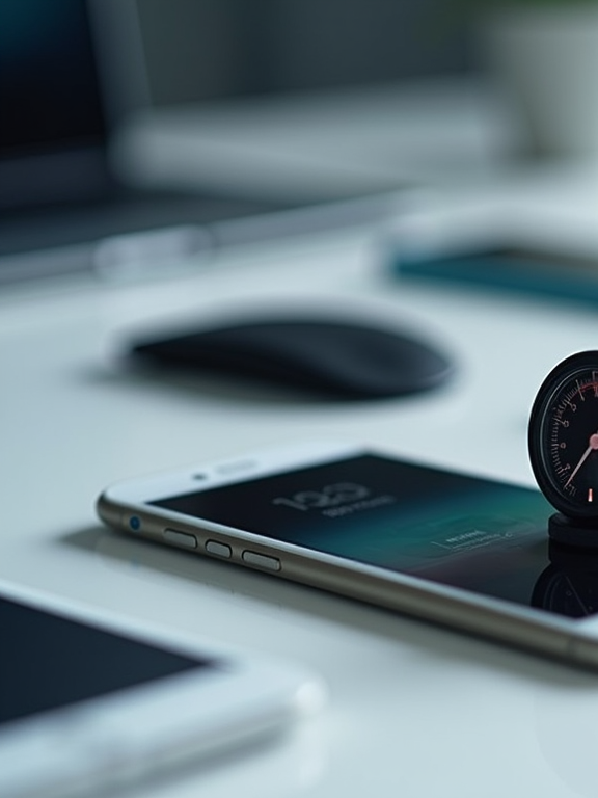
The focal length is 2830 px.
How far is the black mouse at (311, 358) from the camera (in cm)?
76.9
